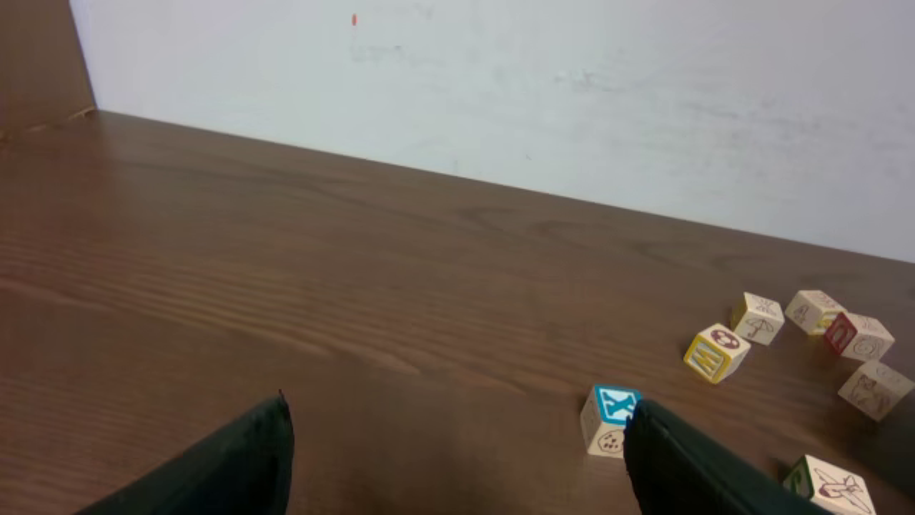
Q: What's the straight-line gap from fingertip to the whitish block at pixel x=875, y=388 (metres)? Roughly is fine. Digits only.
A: 0.40
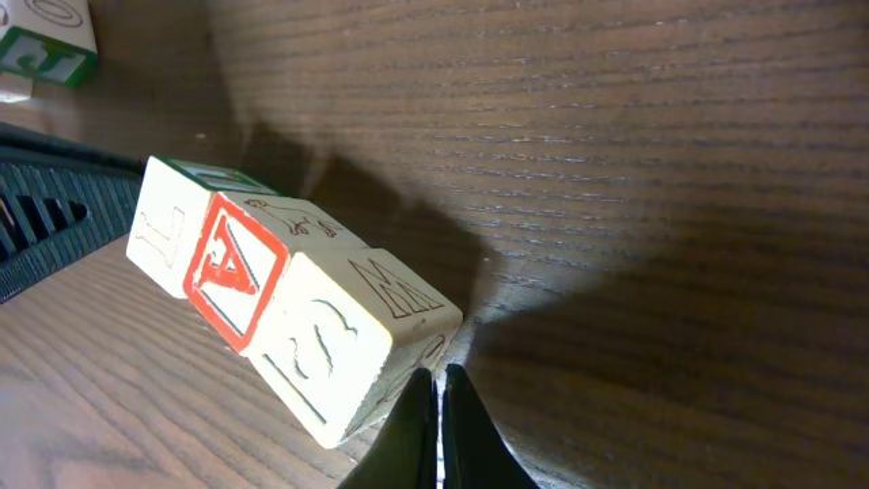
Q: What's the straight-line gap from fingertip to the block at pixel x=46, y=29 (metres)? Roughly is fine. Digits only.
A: 0.21
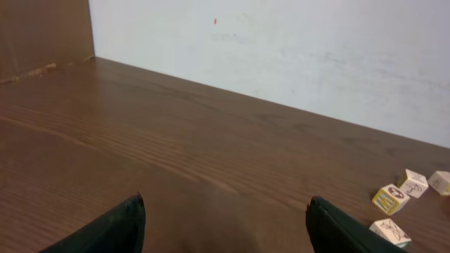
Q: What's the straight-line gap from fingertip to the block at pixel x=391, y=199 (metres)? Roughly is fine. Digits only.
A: 0.34
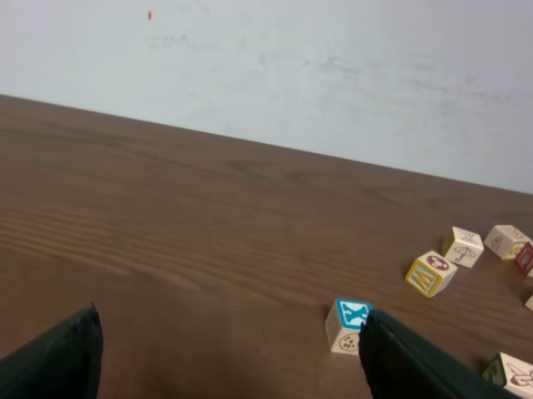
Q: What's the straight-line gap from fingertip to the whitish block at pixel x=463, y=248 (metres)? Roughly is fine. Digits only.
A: 0.39
